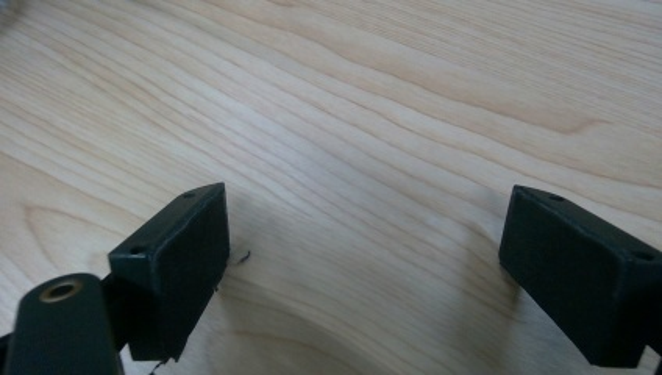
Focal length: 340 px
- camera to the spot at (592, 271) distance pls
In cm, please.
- Roughly 6.4 centimeters from the viewpoint.
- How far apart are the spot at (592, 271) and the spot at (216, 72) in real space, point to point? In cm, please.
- About 13.8 centimeters.
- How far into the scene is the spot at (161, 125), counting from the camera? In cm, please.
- 12.6 centimeters from the camera.
